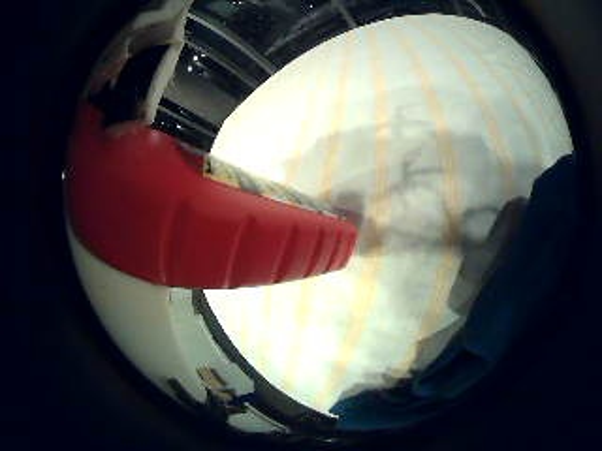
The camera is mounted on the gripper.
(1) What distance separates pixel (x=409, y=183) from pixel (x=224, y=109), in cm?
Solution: 274.4
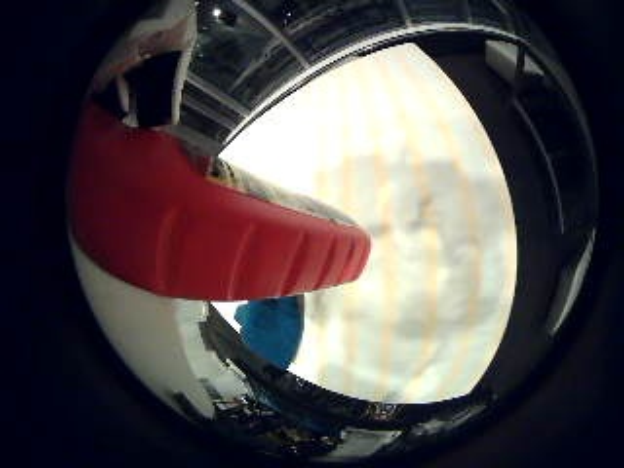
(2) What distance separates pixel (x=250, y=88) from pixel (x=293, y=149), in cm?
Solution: 340.9
